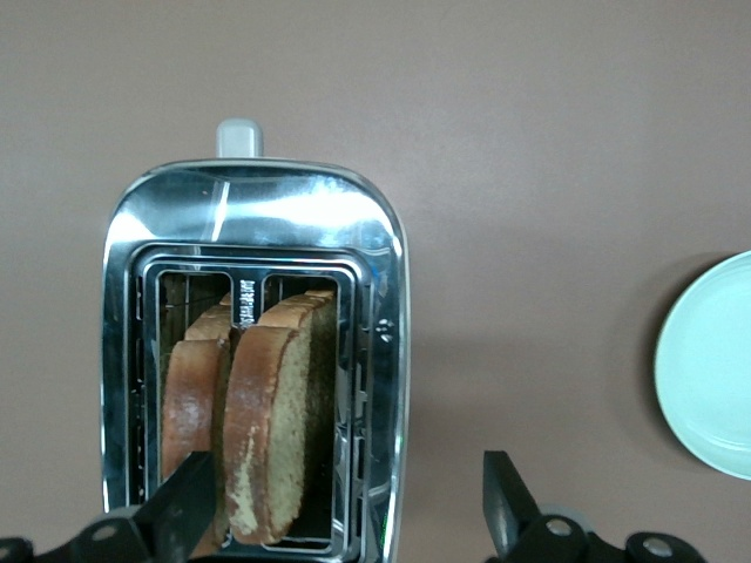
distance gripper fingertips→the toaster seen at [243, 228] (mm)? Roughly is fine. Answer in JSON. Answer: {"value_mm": 115}
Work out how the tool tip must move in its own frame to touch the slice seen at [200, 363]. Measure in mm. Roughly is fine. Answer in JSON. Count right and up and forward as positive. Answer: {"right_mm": -68, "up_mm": 26, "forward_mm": 35}
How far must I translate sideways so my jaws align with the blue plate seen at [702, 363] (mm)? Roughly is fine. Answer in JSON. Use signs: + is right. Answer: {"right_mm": 288}
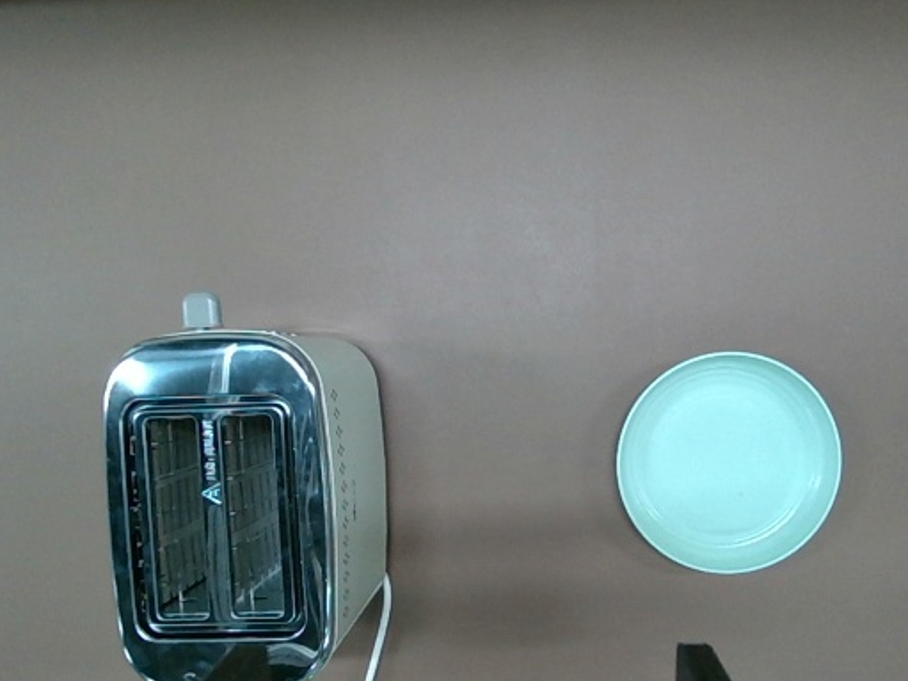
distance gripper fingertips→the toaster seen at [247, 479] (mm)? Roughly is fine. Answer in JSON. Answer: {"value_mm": 371}
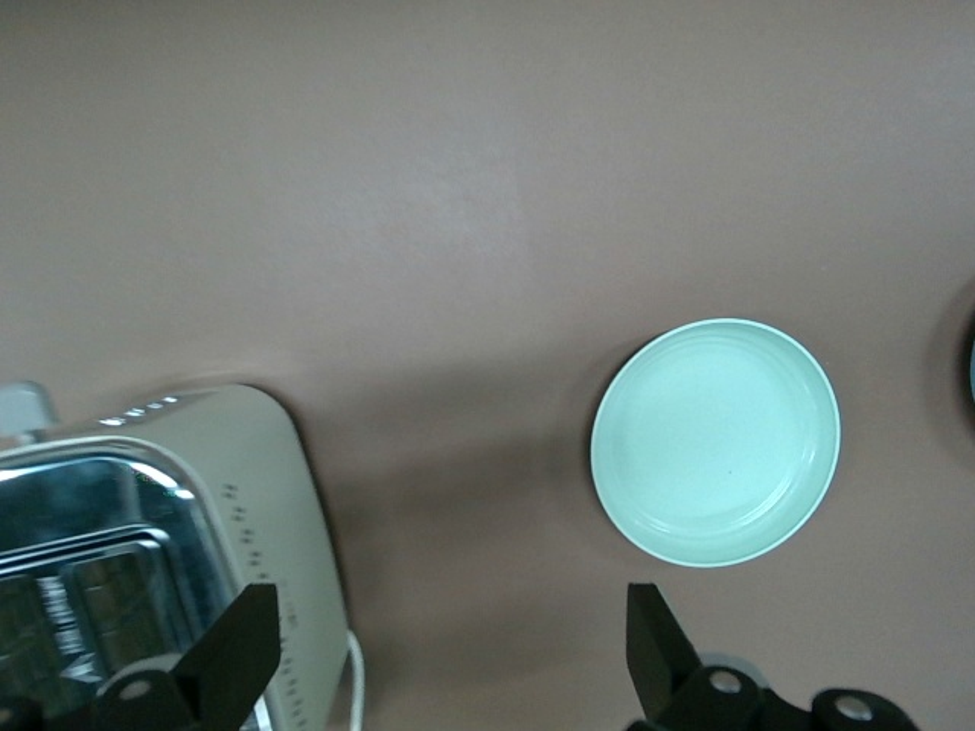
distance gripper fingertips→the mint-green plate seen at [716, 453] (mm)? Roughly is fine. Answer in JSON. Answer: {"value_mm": 363}
